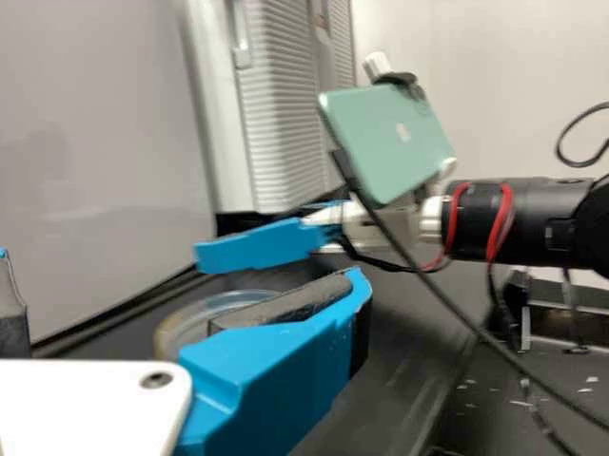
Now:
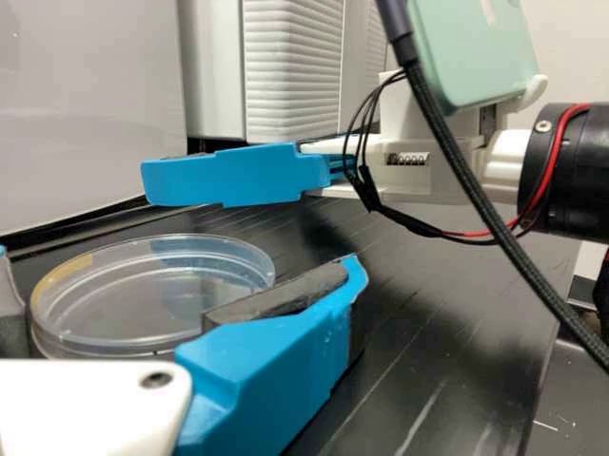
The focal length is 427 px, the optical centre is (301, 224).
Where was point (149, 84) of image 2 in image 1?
[183, 182]
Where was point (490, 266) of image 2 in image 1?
[445, 286]
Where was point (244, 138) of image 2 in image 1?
[255, 210]
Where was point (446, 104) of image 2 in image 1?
[380, 204]
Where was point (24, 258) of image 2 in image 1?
[124, 323]
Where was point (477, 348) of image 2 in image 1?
[429, 338]
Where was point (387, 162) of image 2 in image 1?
[361, 225]
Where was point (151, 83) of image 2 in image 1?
[185, 181]
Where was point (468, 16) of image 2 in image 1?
[390, 145]
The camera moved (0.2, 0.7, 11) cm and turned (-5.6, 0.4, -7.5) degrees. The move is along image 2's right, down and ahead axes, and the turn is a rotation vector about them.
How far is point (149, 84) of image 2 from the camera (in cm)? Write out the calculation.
Match in image 1: (183, 182)
Lens distortion: small
With the camera's turn undone = (183, 182) rotated by (5.6, -0.4, 7.5) degrees = (187, 124)
Parallax in y = 124 - 84 = 40 px
Pixels from centre = 124 - 224 = -100 px
Depth = (focal length × move down - pixels from centre × move ahead) / parallax = (427 × 0.7 - (-100) × 11) / 40 = (298.9 - (-1100)) / 40 = 1398.9 / 40 = 35.0 cm
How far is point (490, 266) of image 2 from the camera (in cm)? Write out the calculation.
Match in image 1: (445, 286)
Lens distortion: small
With the camera's turn undone = (445, 286) rotated by (5.6, -0.4, 7.5) degrees = (434, 262)
Parallax in x = 434 - 490 = -56 px
Pixels from centre = 434 - 301 = 133 px
Depth = (focal length × move right - pixels from centre × move ahead) / parallax = (427 × 0.2 - 133 × 11) / (-56) = (85.4 - 1463) / (-56) = -1377.6 / (-56) = 24.6 cm
